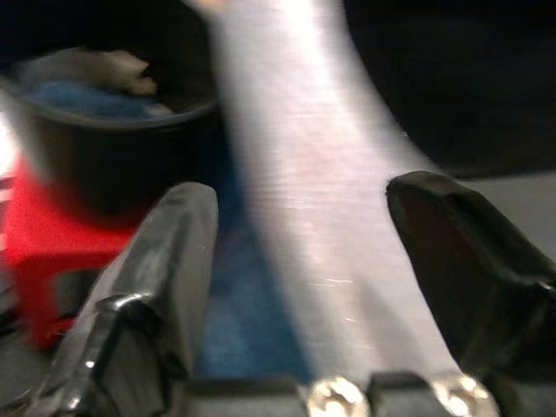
Of the spot at 439,239 and the spot at 34,72, which is a longer way from the camera?

spot at 34,72

30 millimeters: is the spot at 183,260 farther than that from the camera? Return a boolean.

True

What depth would a depth sensor at the camera report for the spot at 466,207? I need it in mm.

70

Estimate the camera's range to the spot at 8,219. I need it in mm.

478

What's the camera's distance to the spot at 463,342? I need it in mm.

69

Calculate the distance from the spot at 183,260 to the spot at 463,342. I need it in mm.

57

